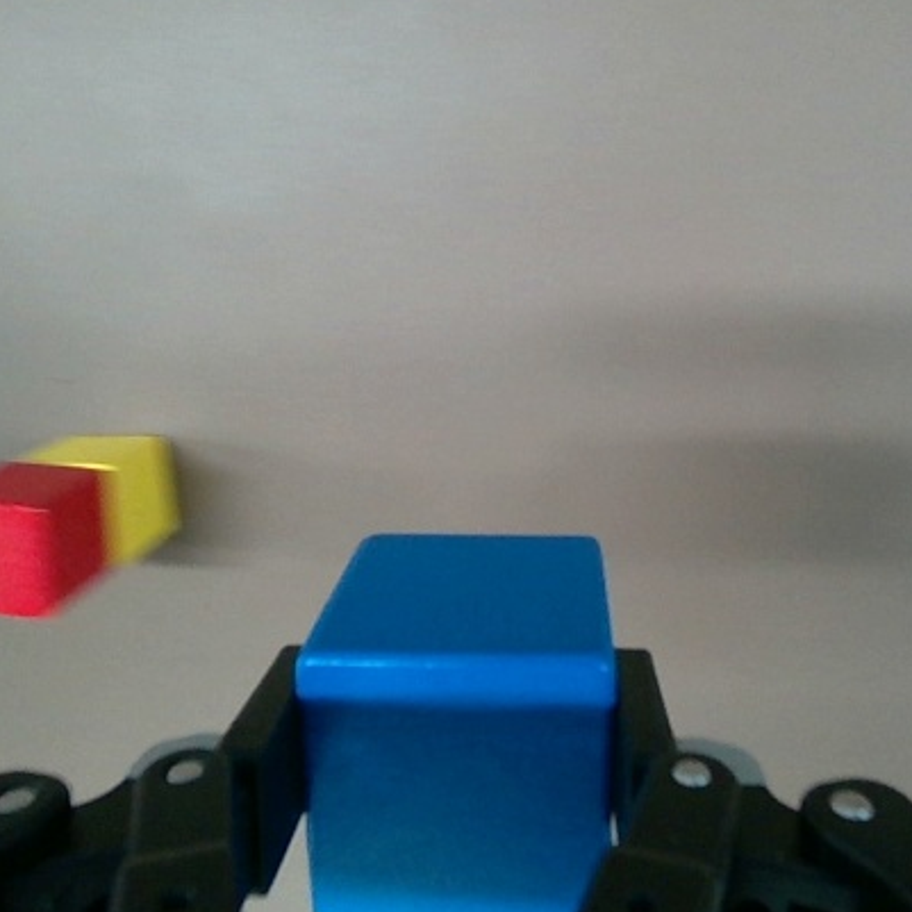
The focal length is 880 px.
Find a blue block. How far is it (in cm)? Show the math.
Location: (456, 717)
Edges: (303, 727), (615, 727)
Apparent span = 615 - 303 = 312 px
Physical span ≈ 4.9 cm
Depth = focal length · physical span / apparent span = 880 · 4.9 / 312 = 13.8 cm
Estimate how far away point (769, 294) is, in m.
0.393
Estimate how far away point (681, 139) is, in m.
0.381
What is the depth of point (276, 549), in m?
0.440
